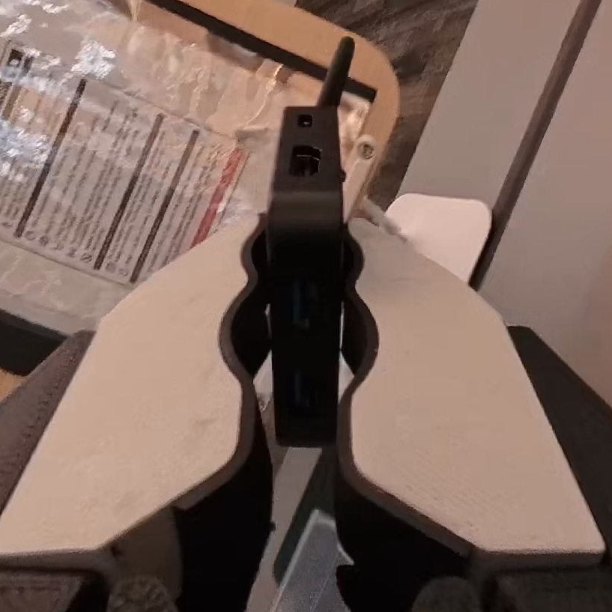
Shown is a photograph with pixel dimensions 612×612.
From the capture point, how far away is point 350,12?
10.016 feet

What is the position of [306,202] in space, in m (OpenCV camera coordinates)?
(0.000, -0.018, 0.103)

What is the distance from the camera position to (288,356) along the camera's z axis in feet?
0.38

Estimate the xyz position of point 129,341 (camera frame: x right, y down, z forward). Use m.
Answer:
(-0.026, 0.005, 0.093)

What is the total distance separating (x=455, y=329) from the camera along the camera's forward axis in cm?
9.5

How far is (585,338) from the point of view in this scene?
1.238 ft

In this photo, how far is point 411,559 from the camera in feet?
0.23

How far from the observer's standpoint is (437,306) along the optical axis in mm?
99

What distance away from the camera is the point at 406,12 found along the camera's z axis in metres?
2.46

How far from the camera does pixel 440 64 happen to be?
2.07m

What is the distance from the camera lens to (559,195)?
432mm
